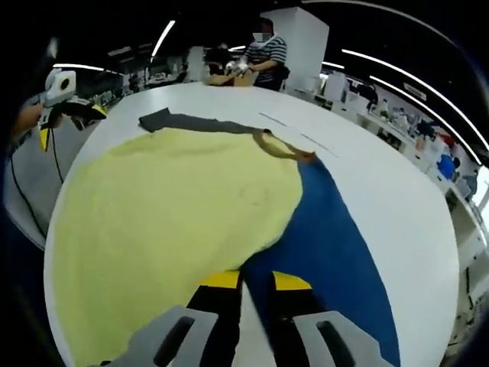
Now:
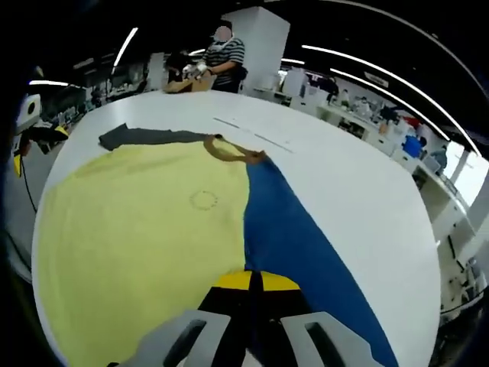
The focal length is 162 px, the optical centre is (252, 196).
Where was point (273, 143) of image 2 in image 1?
[320, 145]
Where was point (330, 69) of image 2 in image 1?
[370, 76]
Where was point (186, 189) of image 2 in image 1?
[234, 181]
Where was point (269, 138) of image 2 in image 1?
[315, 140]
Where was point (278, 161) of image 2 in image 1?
[327, 164]
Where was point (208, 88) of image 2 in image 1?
[250, 84]
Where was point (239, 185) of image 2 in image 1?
[290, 184]
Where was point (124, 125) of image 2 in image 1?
[167, 109]
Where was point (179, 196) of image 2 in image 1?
[228, 186]
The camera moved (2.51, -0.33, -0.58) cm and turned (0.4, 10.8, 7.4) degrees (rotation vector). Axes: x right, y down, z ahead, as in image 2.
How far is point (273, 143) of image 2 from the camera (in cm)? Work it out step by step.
In image 1: (320, 145)
Lens distortion: too large to triangulate
Depth ~ 36.9 cm
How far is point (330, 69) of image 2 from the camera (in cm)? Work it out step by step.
In image 1: (370, 76)
Lens distortion: too large to triangulate
Depth ~ 420.4 cm
